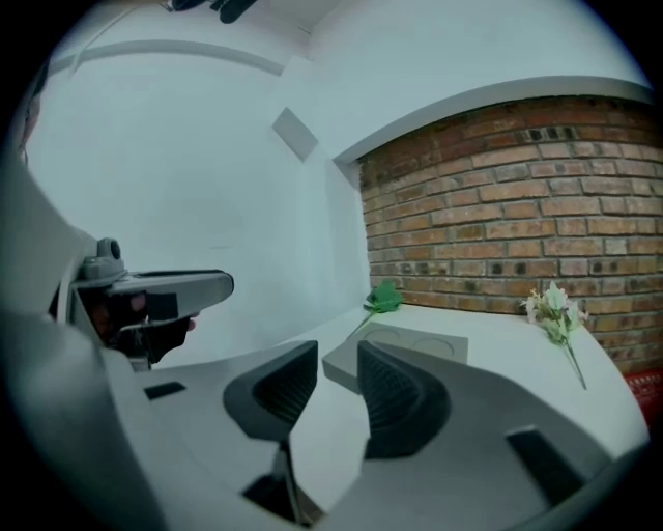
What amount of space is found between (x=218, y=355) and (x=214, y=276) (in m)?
0.54

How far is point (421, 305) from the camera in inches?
21.95

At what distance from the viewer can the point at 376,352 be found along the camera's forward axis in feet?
0.28

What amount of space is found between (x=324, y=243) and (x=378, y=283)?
0.30m

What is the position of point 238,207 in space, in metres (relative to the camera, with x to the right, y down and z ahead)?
(-0.361, -0.204, 0.501)

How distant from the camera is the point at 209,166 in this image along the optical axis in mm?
420

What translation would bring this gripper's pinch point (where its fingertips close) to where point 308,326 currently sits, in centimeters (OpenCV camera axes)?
(-12.4, 23.1, 56.8)

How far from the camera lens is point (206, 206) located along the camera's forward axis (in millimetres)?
426

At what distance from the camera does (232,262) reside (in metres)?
0.48

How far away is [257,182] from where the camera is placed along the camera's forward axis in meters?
0.55

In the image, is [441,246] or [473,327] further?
[441,246]

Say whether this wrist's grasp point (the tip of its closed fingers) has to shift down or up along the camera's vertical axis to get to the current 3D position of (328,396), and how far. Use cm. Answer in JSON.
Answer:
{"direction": "down", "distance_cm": 18.0}

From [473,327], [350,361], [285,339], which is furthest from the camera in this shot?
[285,339]

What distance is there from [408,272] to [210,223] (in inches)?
29.37

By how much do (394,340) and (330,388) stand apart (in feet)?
0.51

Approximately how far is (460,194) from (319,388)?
666 millimetres

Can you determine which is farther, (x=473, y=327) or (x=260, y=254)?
(x=260, y=254)

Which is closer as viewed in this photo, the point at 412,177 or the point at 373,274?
the point at 412,177

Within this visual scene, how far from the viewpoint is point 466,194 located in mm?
402

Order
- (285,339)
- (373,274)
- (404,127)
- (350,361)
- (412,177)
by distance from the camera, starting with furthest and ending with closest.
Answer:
(373,274)
(285,339)
(412,177)
(404,127)
(350,361)

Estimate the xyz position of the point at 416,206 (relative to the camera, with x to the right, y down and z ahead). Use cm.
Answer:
(30.1, -21.4, 53.4)

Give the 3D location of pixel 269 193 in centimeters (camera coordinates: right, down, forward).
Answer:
(-27.6, -28.8, 58.2)

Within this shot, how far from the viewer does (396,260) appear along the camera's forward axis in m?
0.62

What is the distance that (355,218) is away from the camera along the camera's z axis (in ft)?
2.29

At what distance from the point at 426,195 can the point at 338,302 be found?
1.736 feet

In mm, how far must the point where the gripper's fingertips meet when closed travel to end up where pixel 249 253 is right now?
532

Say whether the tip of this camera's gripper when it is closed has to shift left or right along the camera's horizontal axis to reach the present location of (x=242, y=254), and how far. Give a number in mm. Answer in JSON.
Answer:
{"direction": "left", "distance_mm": 331}
